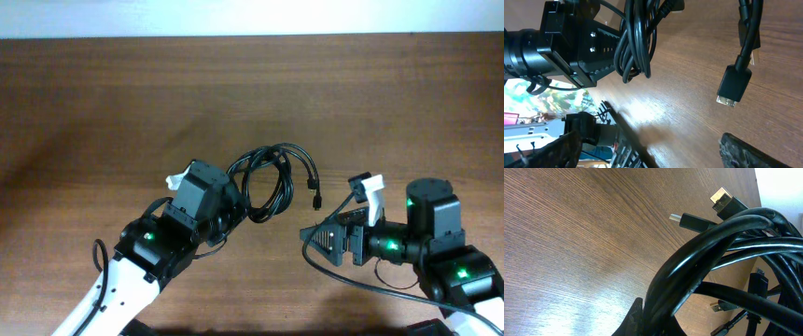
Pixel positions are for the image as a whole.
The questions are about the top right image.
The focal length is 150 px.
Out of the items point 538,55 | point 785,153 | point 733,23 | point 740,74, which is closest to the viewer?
point 740,74

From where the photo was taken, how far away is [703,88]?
315mm

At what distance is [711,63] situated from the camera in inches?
12.45

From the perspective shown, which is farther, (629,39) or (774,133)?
(774,133)

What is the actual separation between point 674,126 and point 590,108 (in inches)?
103.93

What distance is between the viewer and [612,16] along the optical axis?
853 mm

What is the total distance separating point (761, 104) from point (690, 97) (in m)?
0.131

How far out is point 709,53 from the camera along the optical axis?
12.83 inches

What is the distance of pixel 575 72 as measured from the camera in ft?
0.594

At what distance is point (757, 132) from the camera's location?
8.94 inches

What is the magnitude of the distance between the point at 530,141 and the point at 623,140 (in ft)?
0.688

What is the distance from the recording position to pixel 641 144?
406 mm

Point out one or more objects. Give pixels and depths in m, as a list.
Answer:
- plug (734, 86): 0.095 m

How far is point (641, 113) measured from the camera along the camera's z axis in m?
0.441

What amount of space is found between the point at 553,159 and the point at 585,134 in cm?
32.6

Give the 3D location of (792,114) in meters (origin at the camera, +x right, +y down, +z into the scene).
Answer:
(0.191, 0.041, 0.204)

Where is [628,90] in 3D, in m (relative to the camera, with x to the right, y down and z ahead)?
(-0.084, 0.021, 0.530)

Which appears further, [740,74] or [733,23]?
[733,23]
